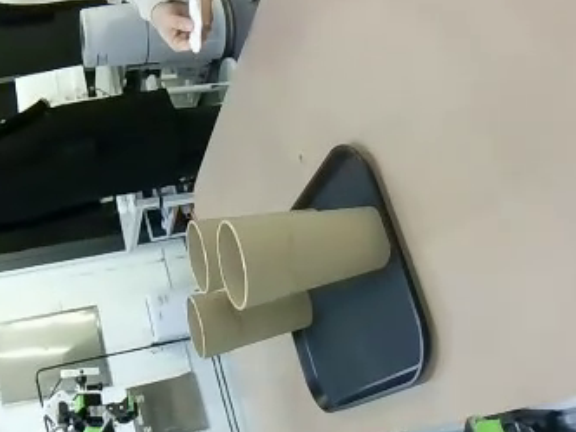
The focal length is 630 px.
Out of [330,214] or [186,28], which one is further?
[186,28]

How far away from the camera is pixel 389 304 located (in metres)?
0.637

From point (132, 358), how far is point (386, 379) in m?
3.773

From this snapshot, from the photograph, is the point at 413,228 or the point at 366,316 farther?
the point at 366,316

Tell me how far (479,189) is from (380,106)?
15.7cm

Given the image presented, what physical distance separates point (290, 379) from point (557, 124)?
26.28 inches

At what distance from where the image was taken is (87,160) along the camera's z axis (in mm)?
2406

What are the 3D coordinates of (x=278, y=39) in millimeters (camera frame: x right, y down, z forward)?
(-12, -233, 806)

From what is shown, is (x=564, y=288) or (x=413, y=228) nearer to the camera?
(x=564, y=288)

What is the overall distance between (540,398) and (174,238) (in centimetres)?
350.0

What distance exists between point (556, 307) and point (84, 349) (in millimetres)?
4073

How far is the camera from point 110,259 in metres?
4.365

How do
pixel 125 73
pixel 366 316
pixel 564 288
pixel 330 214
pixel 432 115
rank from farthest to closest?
1. pixel 125 73
2. pixel 366 316
3. pixel 330 214
4. pixel 432 115
5. pixel 564 288

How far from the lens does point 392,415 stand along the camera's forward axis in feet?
2.193

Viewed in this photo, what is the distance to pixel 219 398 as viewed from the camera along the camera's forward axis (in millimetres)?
4267

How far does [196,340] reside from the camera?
817 millimetres

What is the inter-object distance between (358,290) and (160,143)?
197.4 centimetres

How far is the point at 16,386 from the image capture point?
150.87 inches

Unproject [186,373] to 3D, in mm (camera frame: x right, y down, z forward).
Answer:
(-709, 1094, 4246)

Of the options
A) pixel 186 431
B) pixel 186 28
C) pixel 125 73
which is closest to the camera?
pixel 186 28

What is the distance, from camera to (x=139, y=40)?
10.607 ft

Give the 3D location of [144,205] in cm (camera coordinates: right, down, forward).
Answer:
(-78.2, -6.2, 338.6)

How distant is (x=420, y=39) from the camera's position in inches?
20.57
